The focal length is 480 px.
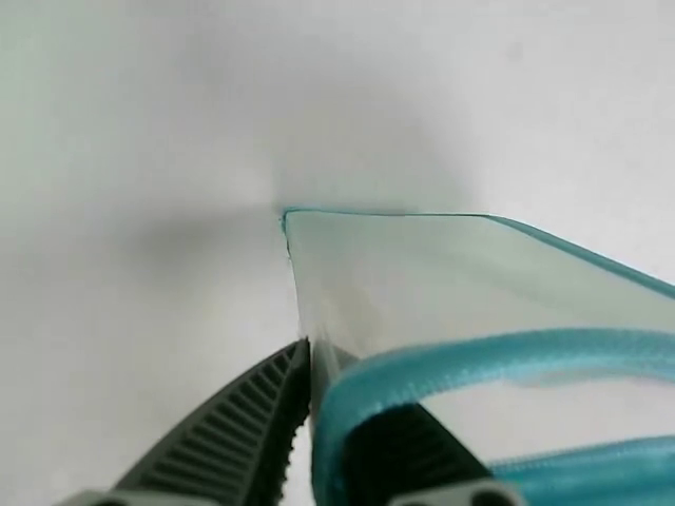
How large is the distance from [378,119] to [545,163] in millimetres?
123

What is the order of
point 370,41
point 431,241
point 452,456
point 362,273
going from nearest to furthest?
1. point 452,456
2. point 362,273
3. point 431,241
4. point 370,41

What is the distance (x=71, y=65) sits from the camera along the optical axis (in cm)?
31.2

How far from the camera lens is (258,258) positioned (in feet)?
1.004

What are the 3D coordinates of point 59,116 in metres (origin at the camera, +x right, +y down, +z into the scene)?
(-0.179, -0.089, 0.306)

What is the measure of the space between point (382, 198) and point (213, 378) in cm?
15.9

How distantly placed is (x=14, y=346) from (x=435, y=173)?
0.934 ft

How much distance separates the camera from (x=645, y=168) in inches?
13.60

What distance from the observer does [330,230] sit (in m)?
0.298

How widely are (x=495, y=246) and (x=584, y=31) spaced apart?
0.627 feet

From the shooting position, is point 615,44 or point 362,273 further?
point 615,44

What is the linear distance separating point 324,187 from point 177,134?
102mm

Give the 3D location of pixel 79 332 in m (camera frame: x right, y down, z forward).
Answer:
(-0.156, 0.047, 0.287)

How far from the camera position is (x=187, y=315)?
29.6cm

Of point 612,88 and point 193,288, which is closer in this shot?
point 193,288

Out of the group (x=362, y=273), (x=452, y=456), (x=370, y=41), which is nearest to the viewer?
(x=452, y=456)

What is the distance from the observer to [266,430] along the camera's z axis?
0.099 metres

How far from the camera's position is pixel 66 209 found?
298 millimetres

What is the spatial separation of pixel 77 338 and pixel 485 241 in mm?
257

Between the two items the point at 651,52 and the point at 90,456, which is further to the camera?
the point at 651,52

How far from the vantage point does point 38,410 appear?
278mm

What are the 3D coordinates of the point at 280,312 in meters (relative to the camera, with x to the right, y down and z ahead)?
(-0.037, 0.037, 0.302)

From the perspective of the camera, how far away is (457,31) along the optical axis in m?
0.345
